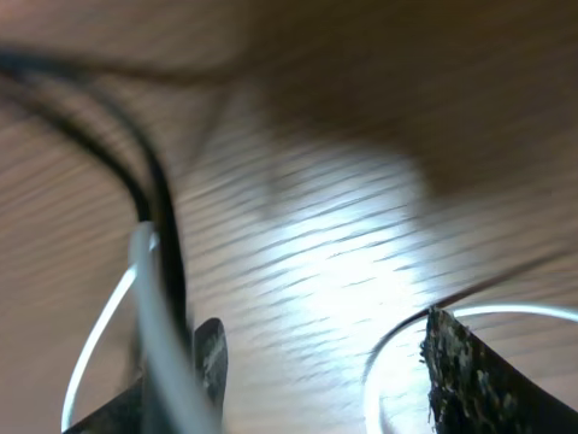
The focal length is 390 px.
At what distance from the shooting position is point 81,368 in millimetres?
167

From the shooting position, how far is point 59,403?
178 mm

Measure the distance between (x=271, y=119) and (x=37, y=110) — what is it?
0.071 meters

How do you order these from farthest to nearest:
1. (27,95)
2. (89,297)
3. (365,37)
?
(89,297), (27,95), (365,37)

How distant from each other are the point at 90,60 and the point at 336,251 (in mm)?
90

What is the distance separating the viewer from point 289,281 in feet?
0.436

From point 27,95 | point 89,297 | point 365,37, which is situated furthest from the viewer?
point 89,297

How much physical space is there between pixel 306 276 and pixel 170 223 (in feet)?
0.157

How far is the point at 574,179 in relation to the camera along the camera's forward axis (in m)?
0.103

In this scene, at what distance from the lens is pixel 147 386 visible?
0.218 ft

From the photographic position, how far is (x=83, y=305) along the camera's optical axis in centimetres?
15.2

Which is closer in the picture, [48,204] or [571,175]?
[571,175]

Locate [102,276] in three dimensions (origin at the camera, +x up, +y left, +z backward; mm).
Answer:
(-21, 66, -145)

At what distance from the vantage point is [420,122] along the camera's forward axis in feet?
0.343

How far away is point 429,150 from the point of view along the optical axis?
10.7 centimetres

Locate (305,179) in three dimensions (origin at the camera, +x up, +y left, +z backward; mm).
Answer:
(11, -5, -117)

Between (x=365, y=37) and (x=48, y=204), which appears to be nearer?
(x=365, y=37)

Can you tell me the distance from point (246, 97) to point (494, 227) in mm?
82

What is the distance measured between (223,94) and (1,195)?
86 mm

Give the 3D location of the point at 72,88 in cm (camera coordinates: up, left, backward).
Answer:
(3.7, 6.2, -11.7)

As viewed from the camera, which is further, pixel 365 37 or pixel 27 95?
pixel 27 95

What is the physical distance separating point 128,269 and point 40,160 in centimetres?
4.4

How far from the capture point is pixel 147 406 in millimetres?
62
